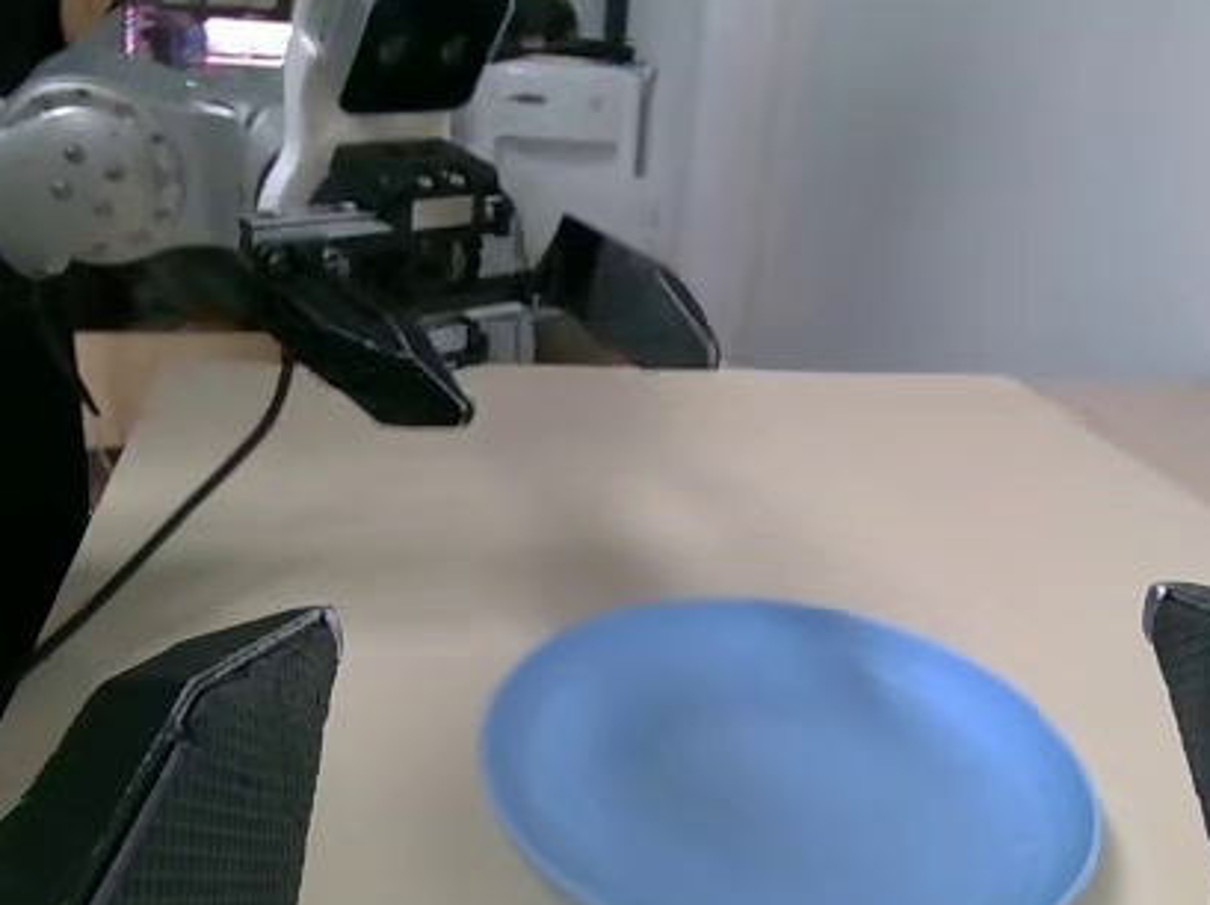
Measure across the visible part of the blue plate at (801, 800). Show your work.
Physical span ~ 18.1 cm
Opposite edges: (485, 748), (1098, 850)
Span in pixels = sqrt((1098 - 485)**2 + (850 - 748)**2) = 621 px
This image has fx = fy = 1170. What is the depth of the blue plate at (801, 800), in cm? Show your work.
Depth = focal length * physical span / span in pixels = 1170 * 18.1 / 621 = 34.1 cm
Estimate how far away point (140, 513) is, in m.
0.519
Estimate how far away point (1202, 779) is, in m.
0.094
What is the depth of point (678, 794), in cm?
36.5
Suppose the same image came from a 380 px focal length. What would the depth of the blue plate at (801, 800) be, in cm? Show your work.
Depth = focal length * physical span / span in pixels = 380 * 18.1 / 621 = 11.1 cm
